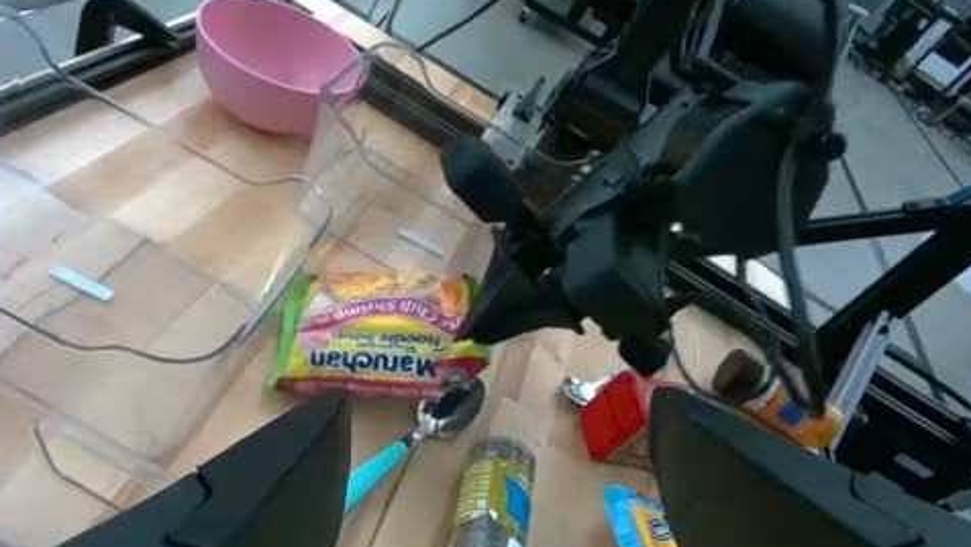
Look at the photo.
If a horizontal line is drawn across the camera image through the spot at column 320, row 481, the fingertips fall above it.
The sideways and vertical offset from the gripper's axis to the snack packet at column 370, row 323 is 6 cm left and 11 cm down.
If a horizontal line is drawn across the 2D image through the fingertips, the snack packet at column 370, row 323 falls above it.
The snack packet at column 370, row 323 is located 33 cm from the end effector's fingertips.
